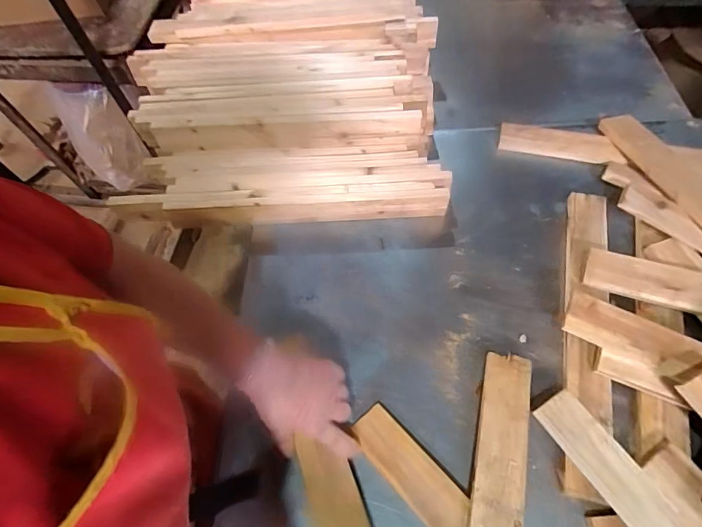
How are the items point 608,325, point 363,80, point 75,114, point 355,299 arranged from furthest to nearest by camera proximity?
1. point 75,114
2. point 363,80
3. point 355,299
4. point 608,325

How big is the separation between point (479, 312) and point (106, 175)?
5.386 ft

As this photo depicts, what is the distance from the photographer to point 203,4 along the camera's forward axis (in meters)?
0.984

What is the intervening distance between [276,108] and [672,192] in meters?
0.721

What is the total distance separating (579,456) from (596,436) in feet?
0.112

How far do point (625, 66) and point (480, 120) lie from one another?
38.7cm

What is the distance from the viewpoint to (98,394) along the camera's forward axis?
245mm

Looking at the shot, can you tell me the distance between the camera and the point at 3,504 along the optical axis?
189mm

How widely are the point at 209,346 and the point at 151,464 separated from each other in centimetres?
21.7

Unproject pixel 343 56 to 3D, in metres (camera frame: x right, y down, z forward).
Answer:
(-0.017, -0.433, 0.833)

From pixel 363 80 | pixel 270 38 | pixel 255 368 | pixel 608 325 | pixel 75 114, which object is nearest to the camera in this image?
pixel 255 368

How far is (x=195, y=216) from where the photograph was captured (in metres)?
0.735

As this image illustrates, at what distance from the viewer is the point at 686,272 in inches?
23.57

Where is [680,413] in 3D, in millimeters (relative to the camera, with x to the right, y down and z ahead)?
(451, 205, 543)

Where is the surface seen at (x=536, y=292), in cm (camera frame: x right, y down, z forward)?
(31.1, 4.9, 66.6)

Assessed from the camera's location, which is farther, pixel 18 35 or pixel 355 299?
pixel 18 35

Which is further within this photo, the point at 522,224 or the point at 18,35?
the point at 18,35

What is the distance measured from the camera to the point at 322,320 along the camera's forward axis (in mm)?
664

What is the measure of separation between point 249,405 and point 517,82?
0.914 meters

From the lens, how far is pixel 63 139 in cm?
172.8

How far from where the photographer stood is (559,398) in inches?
21.17

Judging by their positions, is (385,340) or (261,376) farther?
(385,340)

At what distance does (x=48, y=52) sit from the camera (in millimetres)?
1137
